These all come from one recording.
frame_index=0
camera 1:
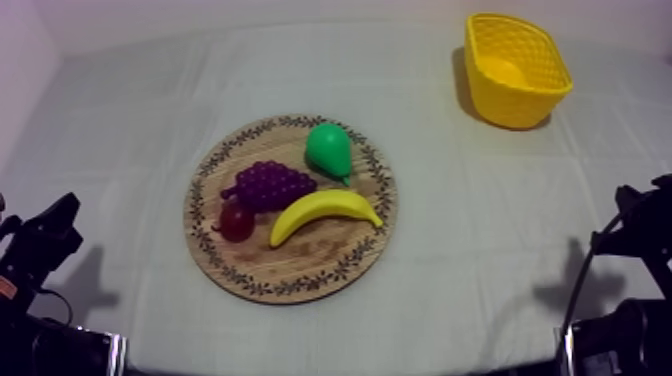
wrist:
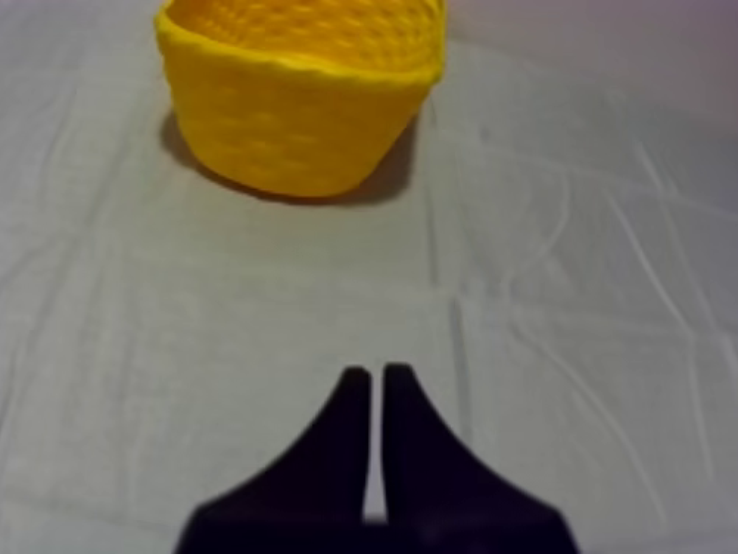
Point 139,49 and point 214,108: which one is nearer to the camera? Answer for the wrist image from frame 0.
point 214,108
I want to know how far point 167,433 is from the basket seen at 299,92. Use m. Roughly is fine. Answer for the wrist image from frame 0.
about 0.19 m
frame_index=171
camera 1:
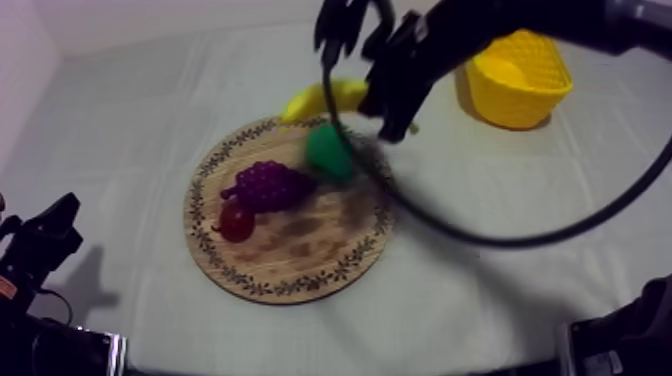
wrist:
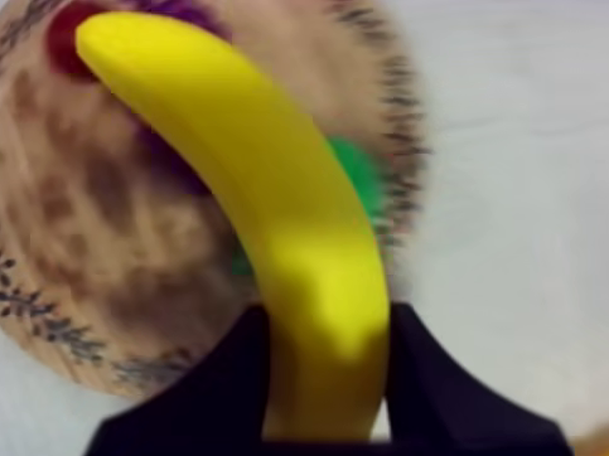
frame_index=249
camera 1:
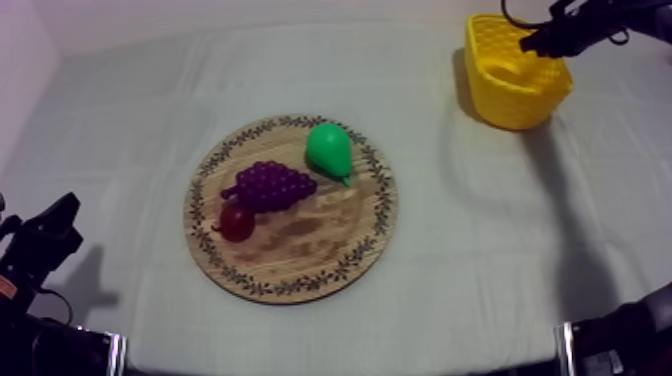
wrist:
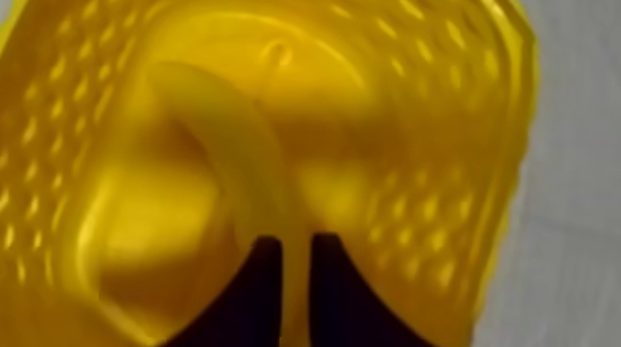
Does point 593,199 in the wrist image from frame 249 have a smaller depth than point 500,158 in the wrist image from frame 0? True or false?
true
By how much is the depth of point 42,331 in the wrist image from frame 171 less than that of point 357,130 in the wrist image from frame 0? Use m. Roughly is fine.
0.07 m
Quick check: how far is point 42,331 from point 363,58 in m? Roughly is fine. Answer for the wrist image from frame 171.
about 0.25 m
